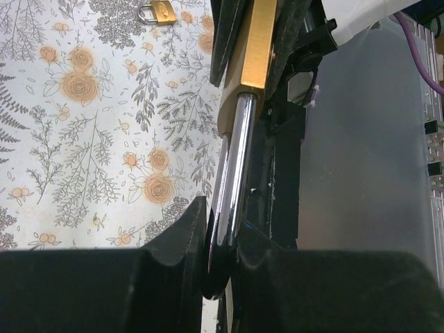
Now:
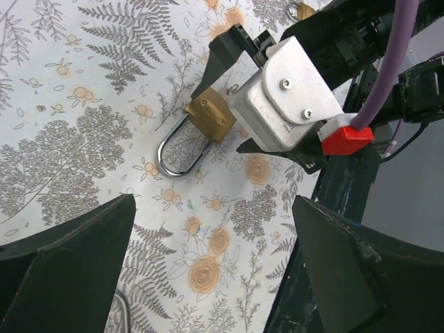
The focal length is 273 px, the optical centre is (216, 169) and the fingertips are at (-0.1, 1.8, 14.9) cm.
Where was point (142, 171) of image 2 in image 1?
[39, 244]
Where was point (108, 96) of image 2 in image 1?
out of view
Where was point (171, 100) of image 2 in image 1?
[42, 170]
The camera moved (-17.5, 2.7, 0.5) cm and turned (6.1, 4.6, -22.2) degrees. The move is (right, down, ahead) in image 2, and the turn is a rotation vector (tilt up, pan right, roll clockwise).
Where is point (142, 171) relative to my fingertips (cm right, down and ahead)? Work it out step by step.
Same point in image 1: (39, 244)
Lens distortion: small
Without the rotation = (39, 244) rotated by (-6.1, -4.6, 22.2) degrees = (-21, 197)
Shift in x = -21 - 142 = -163 px
Pixels from centre = -21 - 216 = -237 px
Depth = (focal length * move right - pixels from centre * move ahead) / shift = (273 * (-17.5) - (-237) * 0.5) / (-163) = (-4777.5 - (-118.5)) / (-163) = -4659 / (-163) = 28.6 cm
Right of the camera = (x - centre x) * depth / focal length = (142 - 216) * 28.6 / 273 = -7.8 cm
Down from the camera = (y - centre y) * depth / focal length = (171 - 169) * 28.6 / 273 = 0.2 cm
Offset = (right, down, depth) - fingertips = (-7.8, 0.2, 28.6) - (-0.1, 1.8, 14.9) = (-7.7, -1.6, 13.7) cm
Would closing now pinch that exact spot? no
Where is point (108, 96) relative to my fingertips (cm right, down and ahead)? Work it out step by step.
Same point in image 1: out of view, so can't triangulate
Depth: about 26.9 cm
Right of the camera = (x - centre x) * depth / focal length = (108 - 216) * 26.9 / 273 = -10.6 cm
Down from the camera = (y - centre y) * depth / focal length = (96 - 169) * 26.9 / 273 = -7.2 cm
Offset = (right, down, depth) - fingertips = (-10.6, -7.2, 26.9) - (-0.1, 1.8, 14.9) = (-10.5, -9.0, 12.0) cm
Would closing now pinch that exact spot? no
